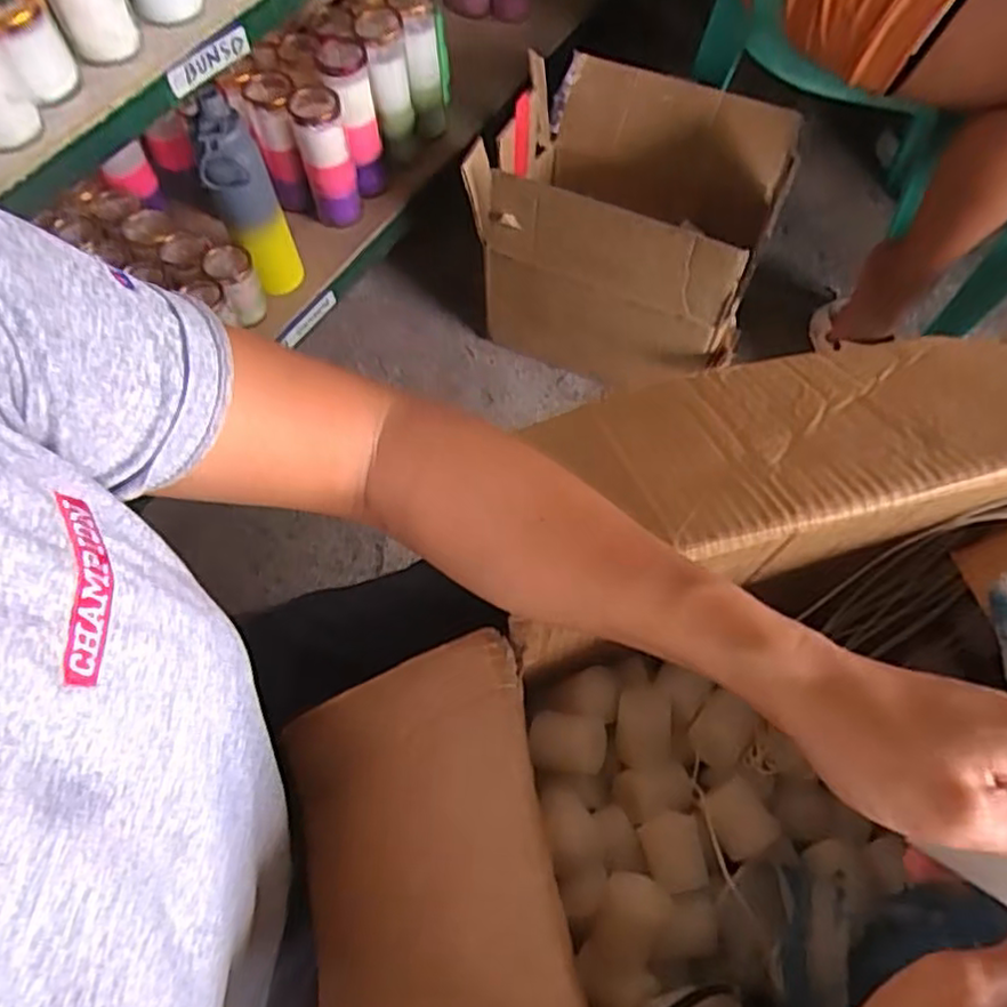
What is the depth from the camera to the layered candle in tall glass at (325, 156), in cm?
116.6
